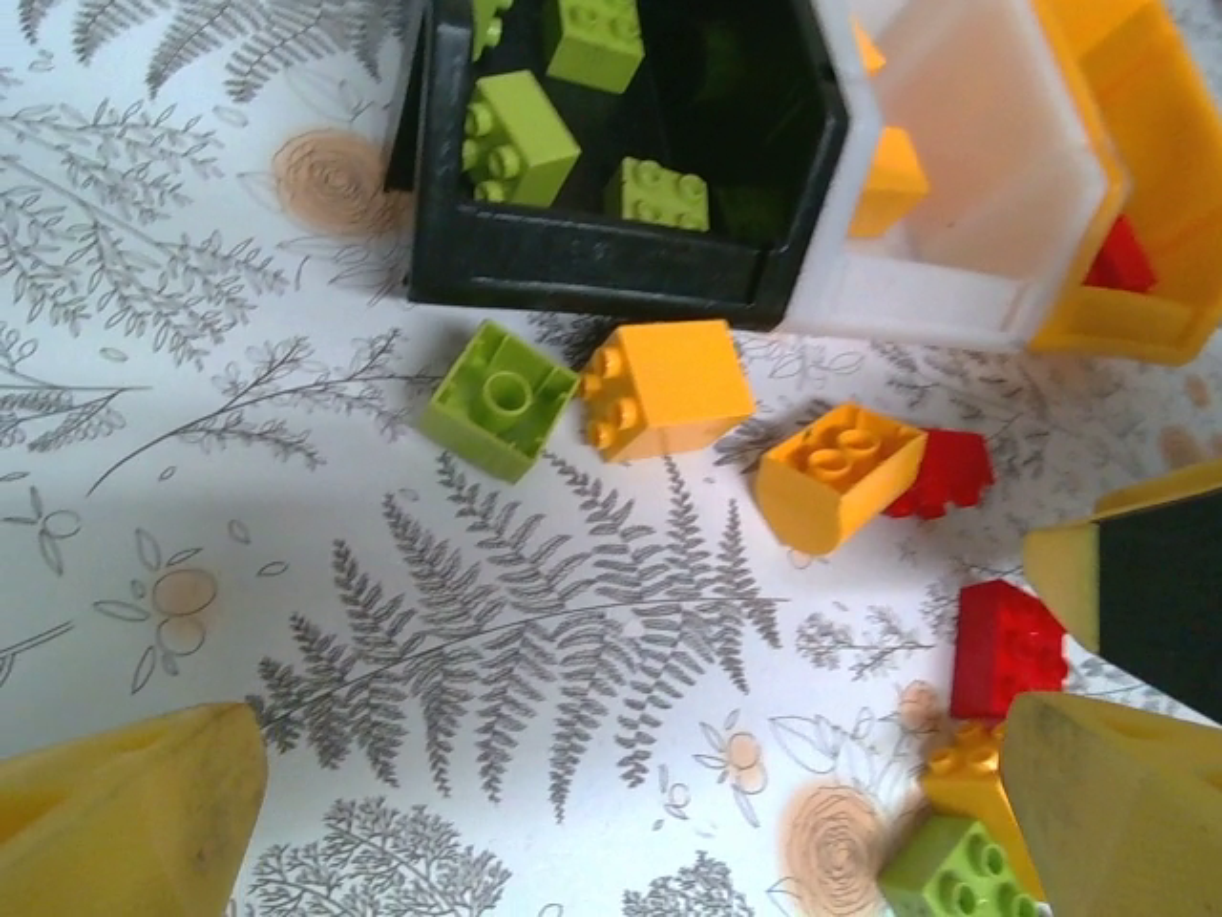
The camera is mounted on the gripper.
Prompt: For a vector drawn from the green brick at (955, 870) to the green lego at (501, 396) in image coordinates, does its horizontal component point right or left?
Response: left

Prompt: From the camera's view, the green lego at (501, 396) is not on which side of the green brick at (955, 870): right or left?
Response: right

